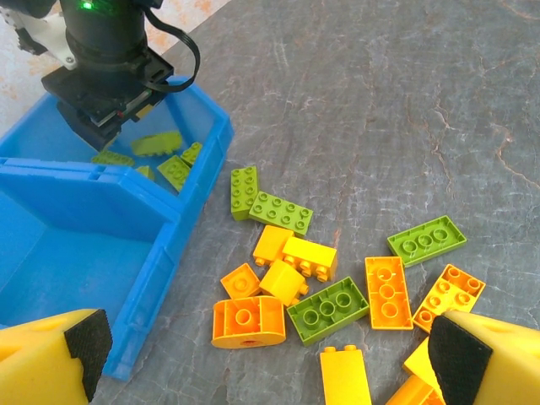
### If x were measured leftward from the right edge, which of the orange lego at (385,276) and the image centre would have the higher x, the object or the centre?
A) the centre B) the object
A)

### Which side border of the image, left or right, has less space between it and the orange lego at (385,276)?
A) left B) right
B)

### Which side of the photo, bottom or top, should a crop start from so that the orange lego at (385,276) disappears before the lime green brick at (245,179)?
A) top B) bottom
B)

